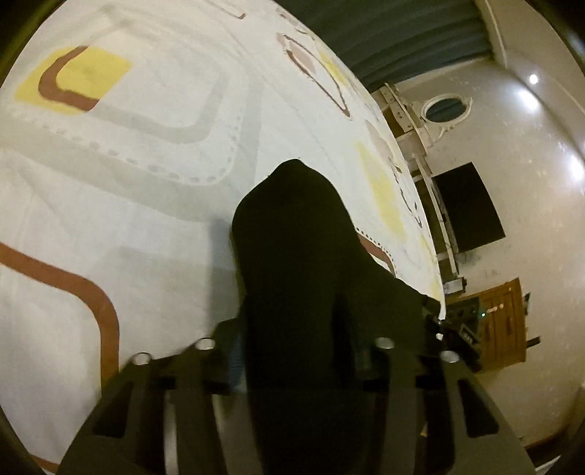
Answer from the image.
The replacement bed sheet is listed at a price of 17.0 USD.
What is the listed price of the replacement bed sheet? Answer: The replacement bed sheet is listed at 17.0 USD.
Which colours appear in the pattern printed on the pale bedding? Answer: Brown, yellow and grey
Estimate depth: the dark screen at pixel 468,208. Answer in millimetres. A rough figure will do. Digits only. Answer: 1545
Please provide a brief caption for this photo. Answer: Tilted gripper view of a bedroom
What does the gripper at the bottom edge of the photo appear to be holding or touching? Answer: A dark, fabric-like item
